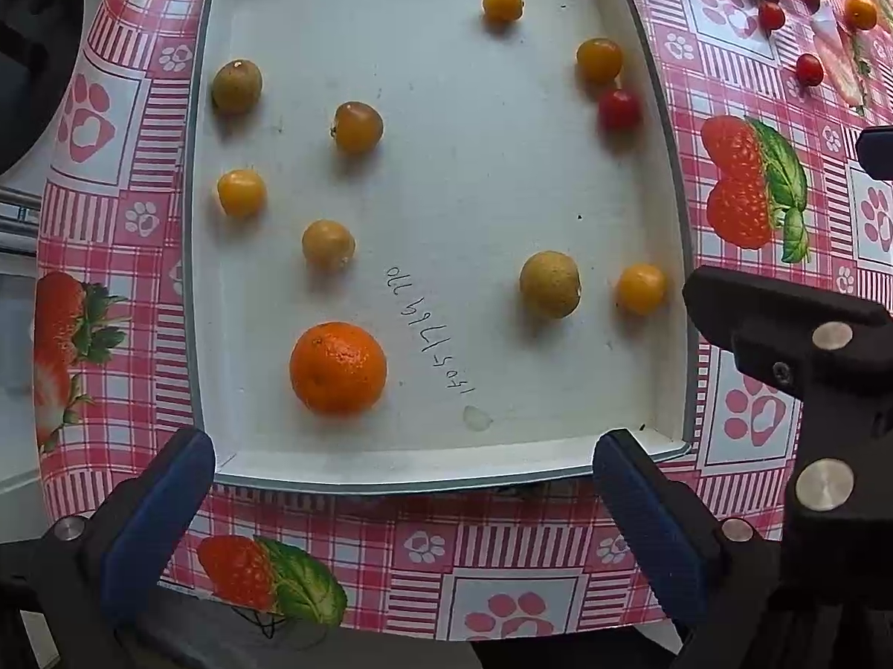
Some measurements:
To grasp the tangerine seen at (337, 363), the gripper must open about 3.8cm.
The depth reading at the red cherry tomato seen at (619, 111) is 18.6cm.
